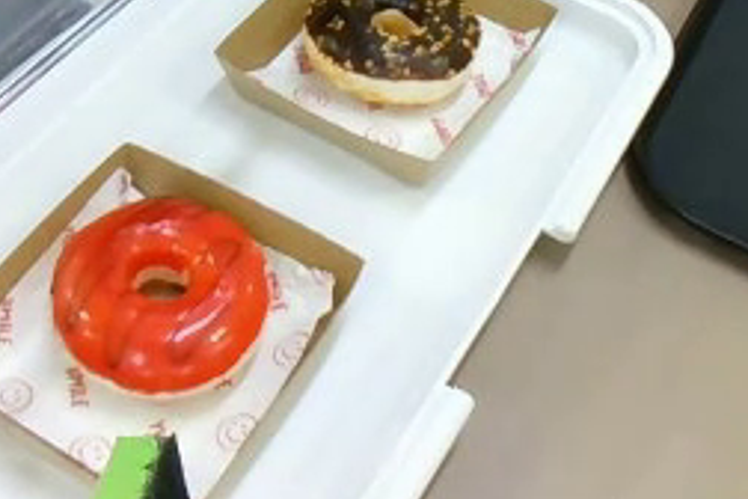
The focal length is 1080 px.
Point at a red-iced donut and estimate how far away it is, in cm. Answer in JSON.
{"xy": [164, 295], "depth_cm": 44.4}
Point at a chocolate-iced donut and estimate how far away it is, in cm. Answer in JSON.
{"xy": [387, 37], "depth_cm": 55.9}
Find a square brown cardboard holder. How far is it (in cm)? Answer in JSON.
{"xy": [256, 43], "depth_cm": 56.0}
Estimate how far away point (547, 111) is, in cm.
56.7
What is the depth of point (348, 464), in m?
0.422
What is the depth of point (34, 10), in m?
0.347
